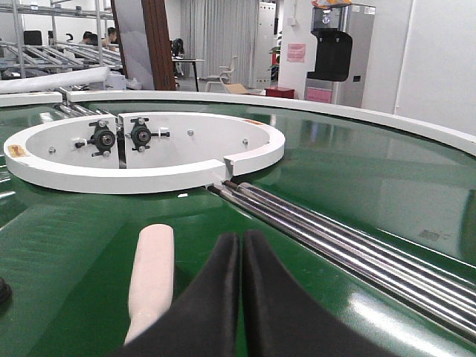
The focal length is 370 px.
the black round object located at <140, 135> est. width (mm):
59
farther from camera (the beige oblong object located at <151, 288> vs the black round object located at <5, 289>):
black round object
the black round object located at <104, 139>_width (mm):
56
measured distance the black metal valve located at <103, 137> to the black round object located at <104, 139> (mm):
6
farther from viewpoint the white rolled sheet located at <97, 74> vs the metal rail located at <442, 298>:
white rolled sheet
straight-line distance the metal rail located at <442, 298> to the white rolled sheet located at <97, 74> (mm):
1874
